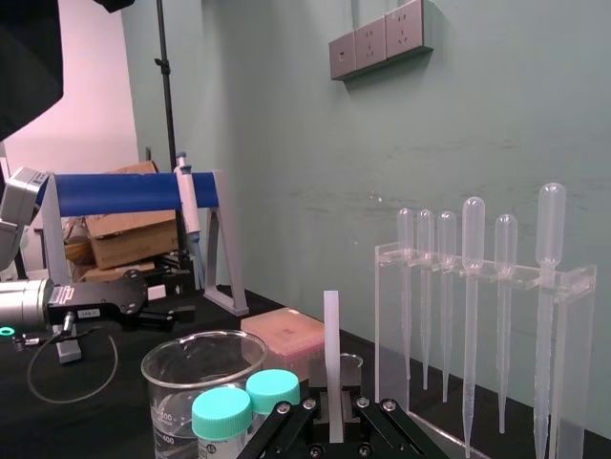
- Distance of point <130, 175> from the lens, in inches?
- Point <130, 175> sits about 24.5 in away.
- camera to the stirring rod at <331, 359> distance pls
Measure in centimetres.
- About 16.0 cm.
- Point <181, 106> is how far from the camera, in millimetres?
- Its depth is about 1751 mm.
